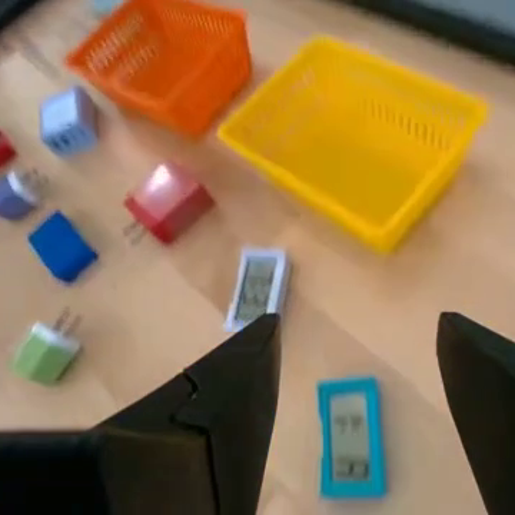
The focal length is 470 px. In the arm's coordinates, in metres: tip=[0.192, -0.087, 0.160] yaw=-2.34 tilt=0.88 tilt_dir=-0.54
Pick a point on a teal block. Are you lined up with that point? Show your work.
Teal block: at (346, 432)
Spot straight below the gripper: (423, 430)
Gap right in the picture ~ -0.042 m
Gap up in the picture ~ -0.001 m
Picture right, in the arm's axes = (cos(yaw), sin(yaw)) = (cos(-2.34), sin(-2.34)) = (-0.696, -0.718)
Picture up, in the arm's axes = (-sin(yaw), cos(yaw)) = (0.718, -0.696)
Move = gap right * picture right + gap up * picture up = -0.042 * (-0.696, -0.718) + (-0.001) * (0.718, -0.696) = (0.029, 0.031) m
Goal = tip + move = (0.192, -0.087) + (0.029, 0.031) = (0.221, -0.056) m
Distance to move = sqrt(0.029**2 + 0.031**2) = 0.042 m
Lined up (within 0.02 m)? 0.042 >= 0.02, so no
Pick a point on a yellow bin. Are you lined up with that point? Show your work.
Yellow bin: at (356, 135)
Spot straight below the gripper: (423, 430)
Gap right in the picture ~ -0.030 m
Gap up in the picture ~ 0.223 m
Picture right, in the arm's axes = (cos(yaw), sin(yaw)) = (cos(-2.34), sin(-2.34)) = (-0.696, -0.718)
Picture up, in the arm's axes = (-sin(yaw), cos(yaw)) = (0.718, -0.696)
Move = gap right * picture right + gap up * picture up = -0.030 * (-0.696, -0.718) + 0.223 * (0.718, -0.696) = (0.181, -0.134) m
Goal = tip + move = (0.192, -0.087) + (0.181, -0.134) = (0.373, -0.221) m
Distance to move = sqrt(0.181**2 + (-0.134)**2) = 0.225 m
Lined up (within 0.02 m)? 0.225 >= 0.02, so no
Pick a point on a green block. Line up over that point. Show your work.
Green block: at (47, 352)
Spot straight below the gripper: (423, 430)
Gap right in the picture ~ -0.249 m
Gap up in the picture ~ 0.054 m
Picture right, in the arm's axes = (cos(yaw), sin(yaw)) = (cos(-2.34), sin(-2.34)) = (-0.696, -0.718)
Picture up, in the arm's axes = (-sin(yaw), cos(yaw)) = (0.718, -0.696)
Move = gap right * picture right + gap up * picture up = -0.249 * (-0.696, -0.718) + 0.054 * (0.718, -0.696) = (0.212, 0.141) m
Goal = tip + move = (0.192, -0.087) + (0.212, 0.141) = (0.404, 0.054) m
Distance to move = sqrt(0.212**2 + 0.141**2) = 0.255 m
Lined up already (within 0.02 m)? 0.255 >= 0.02, so no
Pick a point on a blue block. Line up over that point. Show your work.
Blue block: at (59, 246)
Spot straight below the gripper: (423, 430)
Gap right in the picture ~ -0.274 m
Gap up in the picture ~ 0.145 m
Picture right, in the arm's axes = (cos(yaw), sin(yaw)) = (cos(-2.34), sin(-2.34)) = (-0.696, -0.718)
Picture up, in the arm's axes = (-sin(yaw), cos(yaw)) = (0.718, -0.696)
Move = gap right * picture right + gap up * picture up = -0.274 * (-0.696, -0.718) + 0.145 * (0.718, -0.696) = (0.295, 0.096) m
Goal = tip + move = (0.192, -0.087) + (0.295, 0.096) = (0.487, 0.009) m
Distance to move = sqrt(0.295**2 + 0.096**2) = 0.310 m
Lined up already (within 0.02 m)? 0.310 >= 0.02, so no
